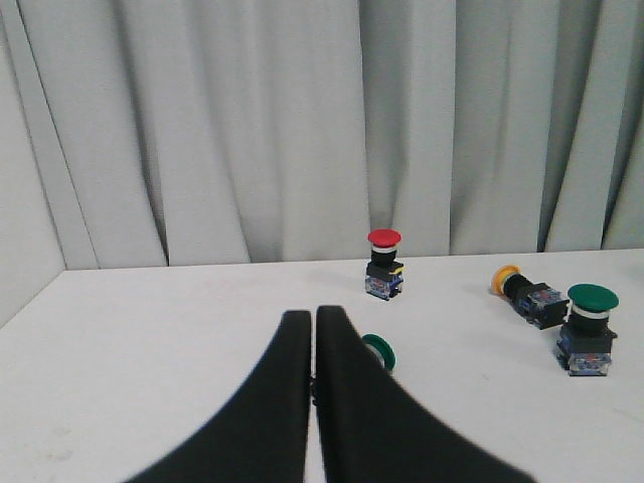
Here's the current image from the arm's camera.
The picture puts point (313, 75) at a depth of 0.58 metres.
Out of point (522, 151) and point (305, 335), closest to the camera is point (305, 335).
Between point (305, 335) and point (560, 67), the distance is 0.61 metres.
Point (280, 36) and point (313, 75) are 0.06 metres apart.
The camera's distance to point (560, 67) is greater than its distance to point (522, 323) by 0.08 metres.
